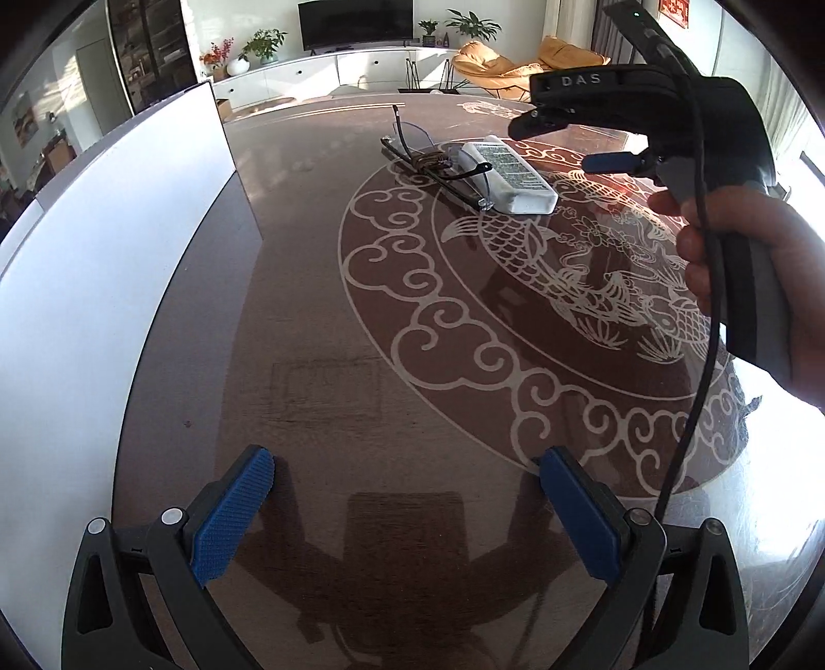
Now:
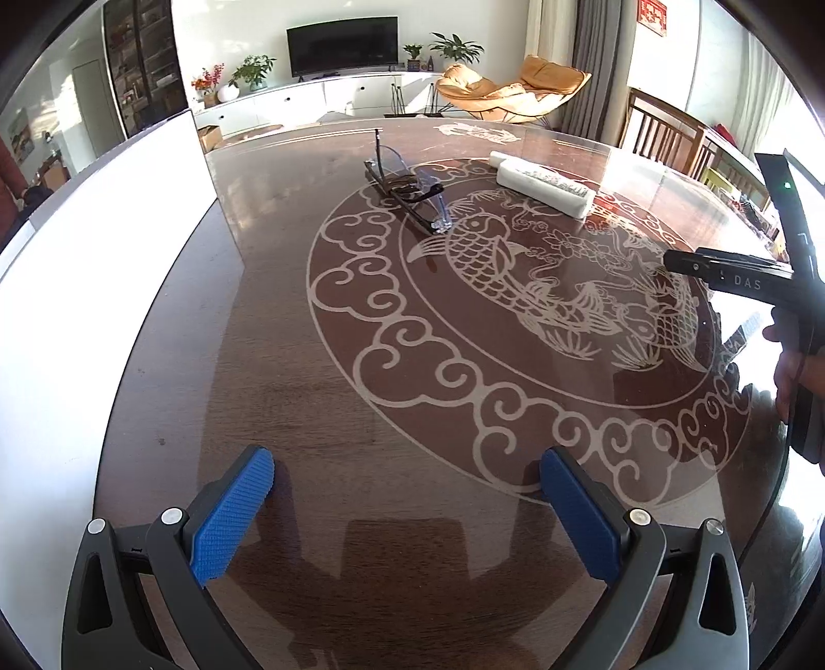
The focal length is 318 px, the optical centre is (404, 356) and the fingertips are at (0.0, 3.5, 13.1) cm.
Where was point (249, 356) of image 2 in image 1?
[278, 333]
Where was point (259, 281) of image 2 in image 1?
[285, 255]
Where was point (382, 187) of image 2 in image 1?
[410, 164]
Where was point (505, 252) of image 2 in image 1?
[537, 236]
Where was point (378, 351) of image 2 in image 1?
[416, 332]
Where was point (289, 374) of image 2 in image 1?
[322, 351]
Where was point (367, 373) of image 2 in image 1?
[406, 355]
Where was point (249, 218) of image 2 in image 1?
[261, 192]
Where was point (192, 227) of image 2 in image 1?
[211, 199]
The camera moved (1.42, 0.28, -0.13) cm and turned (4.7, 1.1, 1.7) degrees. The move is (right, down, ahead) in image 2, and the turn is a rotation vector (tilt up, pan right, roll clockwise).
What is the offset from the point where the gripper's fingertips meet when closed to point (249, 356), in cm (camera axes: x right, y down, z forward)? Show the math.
In image 1: (278, 333)
Lens distortion: too large to triangulate
Depth by eye ≈ 14.3 cm
Right of the camera ≈ -7.6 cm
Down from the camera ≈ 0.0 cm
From the fingertips = (right, down, depth) − fingertips = (-7.6, 0.0, 14.3) − (0.0, 3.5, 13.1) = (-7.6, -3.5, 1.2) cm
Between the fingers? no
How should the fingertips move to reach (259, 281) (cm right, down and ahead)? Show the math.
In image 1: (285, 255)
Lens distortion: too large to triangulate
Depth by eye ≈ 17.4 cm
Right of the camera ≈ -8.8 cm
Down from the camera ≈ -4.6 cm
From the fingertips = (right, down, depth) − fingertips = (-8.8, -4.6, 17.4) − (0.0, 3.5, 13.1) = (-8.8, -8.1, 4.3) cm
Between the fingers? no
